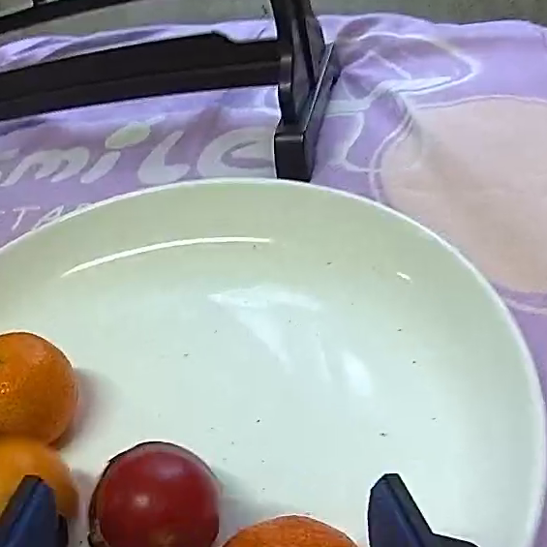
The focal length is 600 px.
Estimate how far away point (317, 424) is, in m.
0.199
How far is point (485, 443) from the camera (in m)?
0.163
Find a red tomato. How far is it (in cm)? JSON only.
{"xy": [159, 512], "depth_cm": 15.7}
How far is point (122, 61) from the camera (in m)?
0.370
